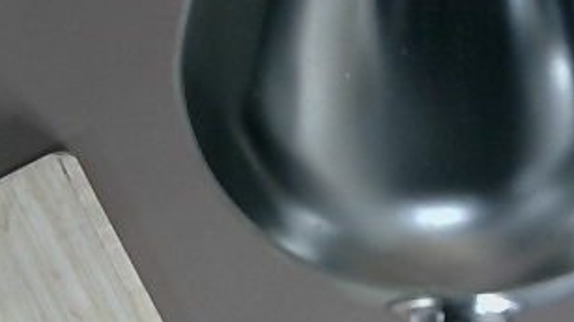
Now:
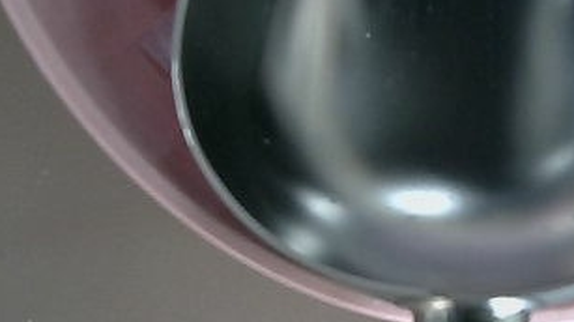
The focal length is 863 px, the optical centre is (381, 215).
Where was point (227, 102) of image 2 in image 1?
moved
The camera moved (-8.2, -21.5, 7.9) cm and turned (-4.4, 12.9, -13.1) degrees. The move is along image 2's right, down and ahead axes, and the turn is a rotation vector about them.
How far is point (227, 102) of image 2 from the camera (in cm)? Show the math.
In image 1: it moved, so can't triangulate
Estimated depth: about 15.2 cm
